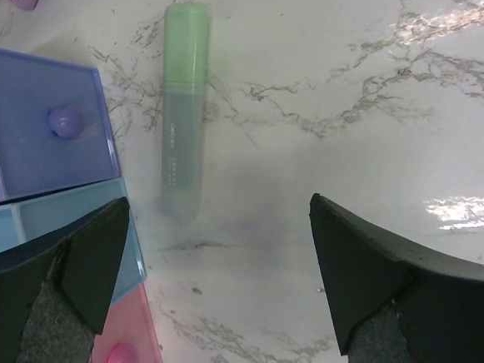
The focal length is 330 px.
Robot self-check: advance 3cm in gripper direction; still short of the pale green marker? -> Yes
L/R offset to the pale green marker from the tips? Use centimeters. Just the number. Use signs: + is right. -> -2
